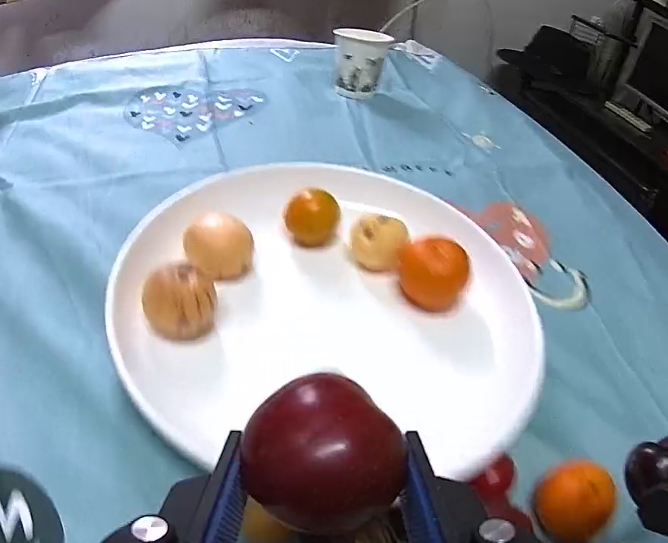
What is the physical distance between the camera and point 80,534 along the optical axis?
0.544ft

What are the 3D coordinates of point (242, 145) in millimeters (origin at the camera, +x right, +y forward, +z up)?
(-88, 438, 123)

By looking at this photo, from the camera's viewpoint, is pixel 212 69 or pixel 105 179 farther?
pixel 212 69

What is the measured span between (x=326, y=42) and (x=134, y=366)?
3.828ft

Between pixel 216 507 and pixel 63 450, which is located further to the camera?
pixel 63 450

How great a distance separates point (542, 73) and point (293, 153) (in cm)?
104.4

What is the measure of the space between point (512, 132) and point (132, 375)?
1.662 ft

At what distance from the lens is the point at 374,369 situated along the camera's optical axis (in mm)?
260

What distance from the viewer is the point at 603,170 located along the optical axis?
101.0 cm

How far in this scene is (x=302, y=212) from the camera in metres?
0.310

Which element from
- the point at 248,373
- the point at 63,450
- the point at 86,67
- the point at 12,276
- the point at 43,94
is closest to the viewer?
the point at 63,450

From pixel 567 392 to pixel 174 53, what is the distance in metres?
0.654

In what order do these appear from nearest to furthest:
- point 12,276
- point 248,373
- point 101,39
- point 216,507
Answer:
point 216,507
point 248,373
point 12,276
point 101,39

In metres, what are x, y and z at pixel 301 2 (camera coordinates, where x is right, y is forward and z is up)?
(-0.078, 1.061, 0.699)

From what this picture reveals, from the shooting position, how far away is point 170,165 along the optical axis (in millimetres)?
398

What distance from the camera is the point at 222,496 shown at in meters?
0.086

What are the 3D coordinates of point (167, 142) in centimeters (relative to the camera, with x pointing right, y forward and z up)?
(-16.3, 43.3, 13.1)

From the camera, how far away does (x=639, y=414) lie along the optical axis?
0.865 feet

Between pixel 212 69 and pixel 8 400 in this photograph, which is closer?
pixel 8 400

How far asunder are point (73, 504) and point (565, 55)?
1.412 meters

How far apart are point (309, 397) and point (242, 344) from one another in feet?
0.537

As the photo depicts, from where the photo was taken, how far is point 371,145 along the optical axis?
469mm

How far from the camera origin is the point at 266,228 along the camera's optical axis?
0.332 meters
